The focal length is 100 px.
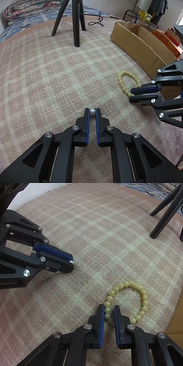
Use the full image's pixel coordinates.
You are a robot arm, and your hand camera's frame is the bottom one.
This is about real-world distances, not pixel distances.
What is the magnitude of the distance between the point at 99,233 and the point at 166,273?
0.138m

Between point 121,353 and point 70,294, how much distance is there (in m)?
0.100

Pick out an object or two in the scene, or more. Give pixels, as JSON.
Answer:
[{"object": "yellow bead bracelet", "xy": [126, 301]}]

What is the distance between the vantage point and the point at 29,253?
164 mm

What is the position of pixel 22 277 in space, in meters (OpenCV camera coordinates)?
(-0.062, 0.002, 0.075)

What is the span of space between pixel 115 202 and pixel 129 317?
0.299m

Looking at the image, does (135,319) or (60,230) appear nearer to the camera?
(135,319)

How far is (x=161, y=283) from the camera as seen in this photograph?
4.99 inches

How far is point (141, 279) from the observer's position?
0.131 metres

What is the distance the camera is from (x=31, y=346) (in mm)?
98

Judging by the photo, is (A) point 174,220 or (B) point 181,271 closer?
(B) point 181,271

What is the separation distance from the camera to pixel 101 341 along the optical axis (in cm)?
6.5

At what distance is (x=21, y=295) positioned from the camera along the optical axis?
0.131m

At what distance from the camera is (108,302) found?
0.385 ft

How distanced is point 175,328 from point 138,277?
0.089 m

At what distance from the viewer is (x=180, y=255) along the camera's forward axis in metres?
0.153

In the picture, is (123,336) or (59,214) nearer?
(123,336)

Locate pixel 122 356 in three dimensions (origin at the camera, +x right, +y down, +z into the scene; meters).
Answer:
(0.033, 0.100, 0.090)
